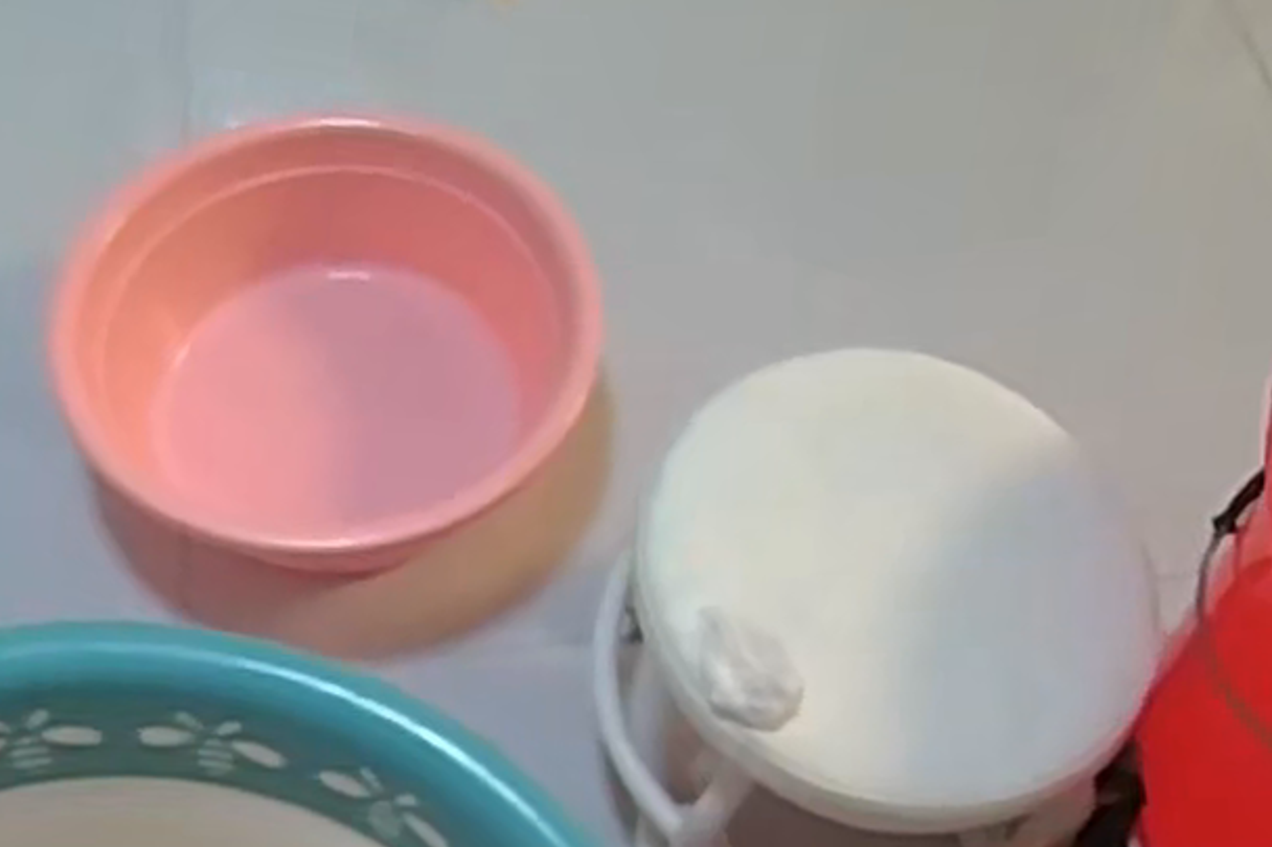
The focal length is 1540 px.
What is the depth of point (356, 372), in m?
0.827
